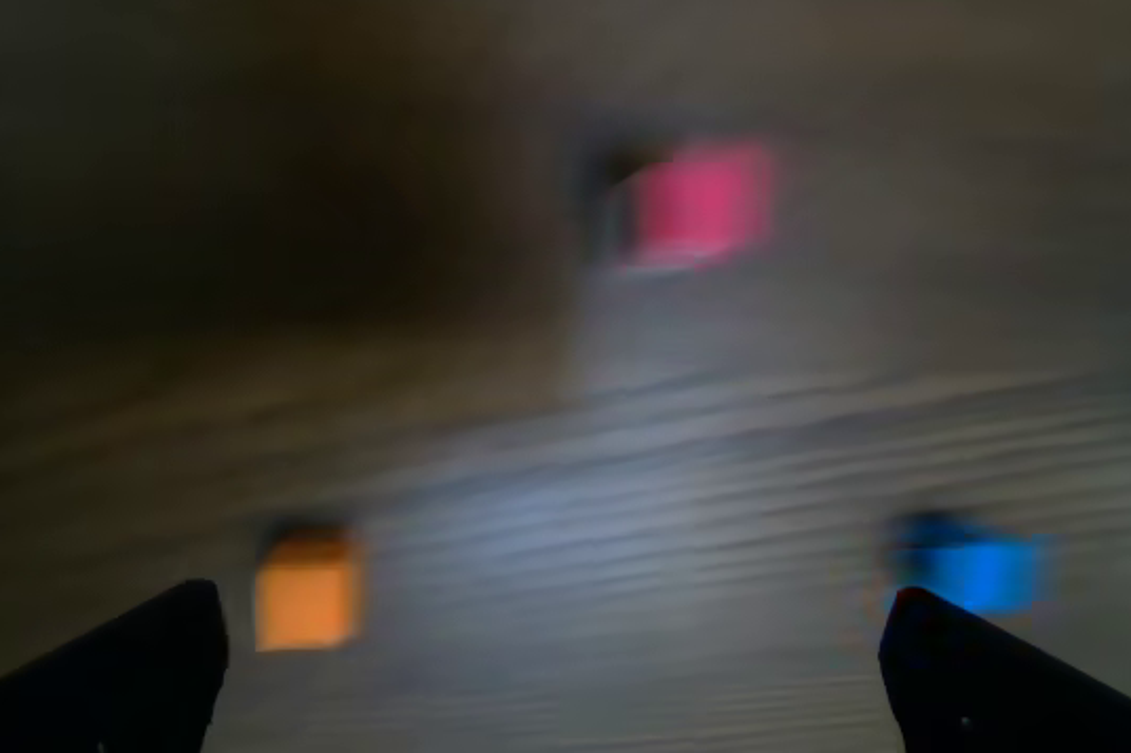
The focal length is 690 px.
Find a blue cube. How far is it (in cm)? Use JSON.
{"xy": [971, 564], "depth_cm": 24.6}
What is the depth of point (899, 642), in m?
0.09
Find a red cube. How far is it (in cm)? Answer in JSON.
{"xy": [697, 203], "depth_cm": 19.0}
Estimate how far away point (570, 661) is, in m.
0.26
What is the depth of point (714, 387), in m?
0.25
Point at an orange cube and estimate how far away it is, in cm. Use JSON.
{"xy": [309, 591], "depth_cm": 21.0}
